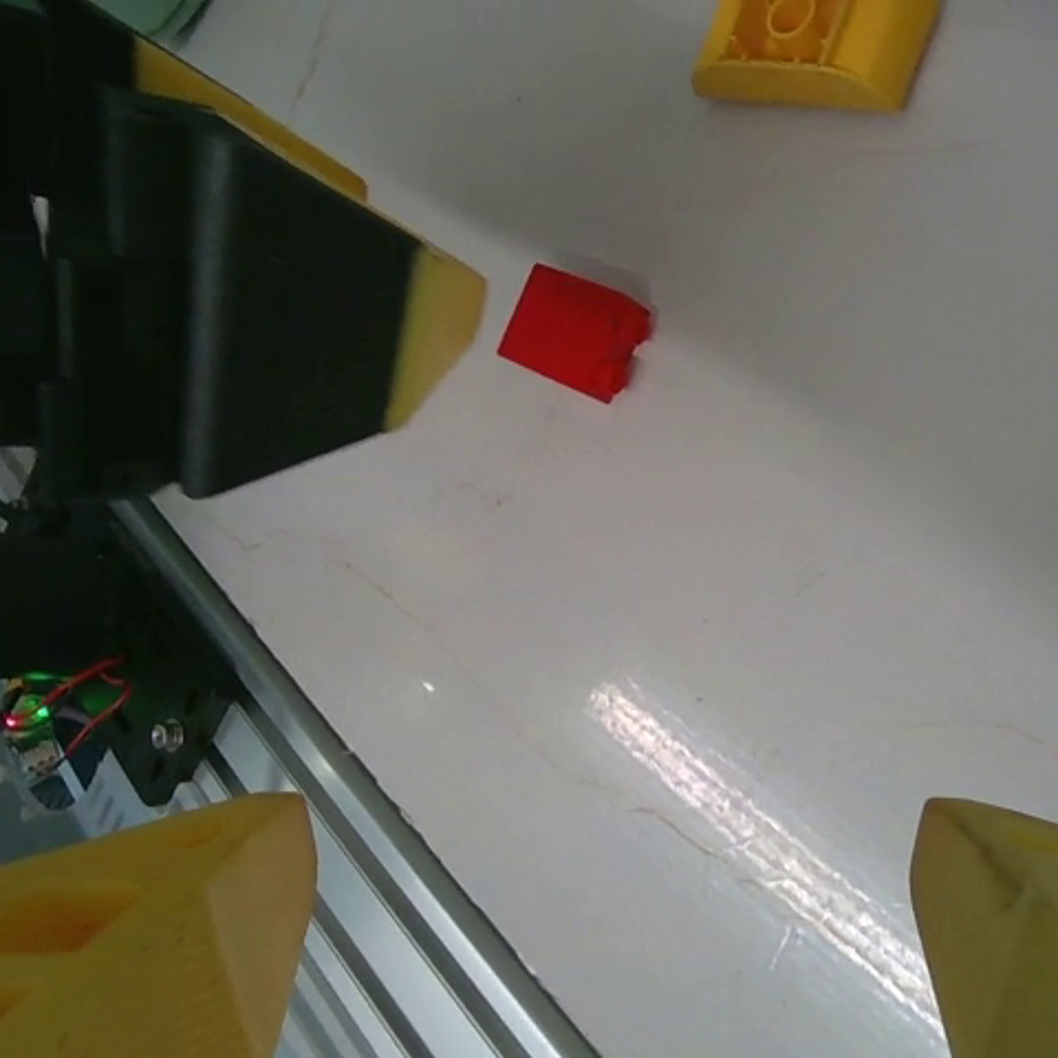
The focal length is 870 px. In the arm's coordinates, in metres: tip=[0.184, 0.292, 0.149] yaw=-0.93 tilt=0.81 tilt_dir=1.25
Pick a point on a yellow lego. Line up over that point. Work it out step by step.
Yellow lego: at (805, 54)
Where the gripper would land: (904, 749)
Gap right in the picture ≈ -0.011 m
Gap up in the picture ≈ 0.179 m
Picture right, in the arm's axes = (cos(yaw), sin(yaw)) = (cos(-0.93), sin(-0.93)) = (0.598, -0.802)
Picture up, in the arm's axes = (-sin(yaw), cos(yaw)) = (0.802, 0.598)
Move = gap right * picture right + gap up * picture up = -0.011 * (0.598, -0.802) + 0.179 * (0.802, 0.598) = (0.137, 0.116) m
New position = tip + move = (0.184, 0.292) + (0.137, 0.116) = (0.321, 0.408) m
Length of the move = sqrt(0.137^2 + 0.116^2) = 0.180 m
Lined up already (within 0.02 m)? 0.180 >= 0.02, so no
